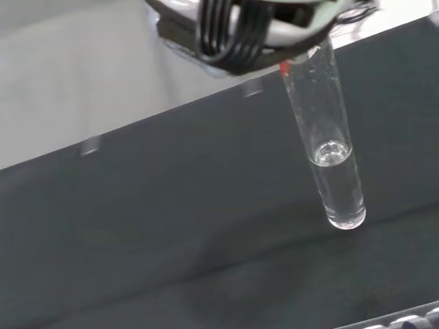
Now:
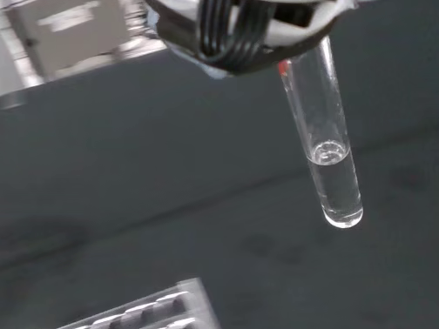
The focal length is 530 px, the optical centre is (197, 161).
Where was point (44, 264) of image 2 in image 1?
[322, 248]
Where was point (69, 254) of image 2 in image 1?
[347, 239]
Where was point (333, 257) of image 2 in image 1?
out of view
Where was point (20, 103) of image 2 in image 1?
[259, 90]
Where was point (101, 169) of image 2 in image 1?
[362, 152]
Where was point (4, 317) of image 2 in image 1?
[292, 299]
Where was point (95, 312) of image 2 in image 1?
[392, 302]
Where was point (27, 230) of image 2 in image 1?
[295, 213]
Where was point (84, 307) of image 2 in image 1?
[379, 295]
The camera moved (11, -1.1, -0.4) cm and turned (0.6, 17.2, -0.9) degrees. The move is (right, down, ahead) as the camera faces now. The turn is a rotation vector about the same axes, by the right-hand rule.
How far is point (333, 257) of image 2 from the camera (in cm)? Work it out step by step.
In image 1: out of view, so can't triangulate
Depth ≈ 47.5 cm
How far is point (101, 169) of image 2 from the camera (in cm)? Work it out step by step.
In image 1: (362, 152)
Lens distortion: small
Corrected for the turn = (362, 152) rotated by (-0.6, -17.2, 0.9) degrees = (198, 159)
Parallax in x = 198 − 101 = 97 px
Pixels from centre = 198 − 197 = 1 px
Depth = (focal length × move right − pixels from centre × move ahead) ÷ parallax = (530 × 11 − 1 × (-0.4)) ÷ 97 = (5830 − (-0.4)) ÷ 97 = 5830.4 ÷ 97 = 60.1 cm
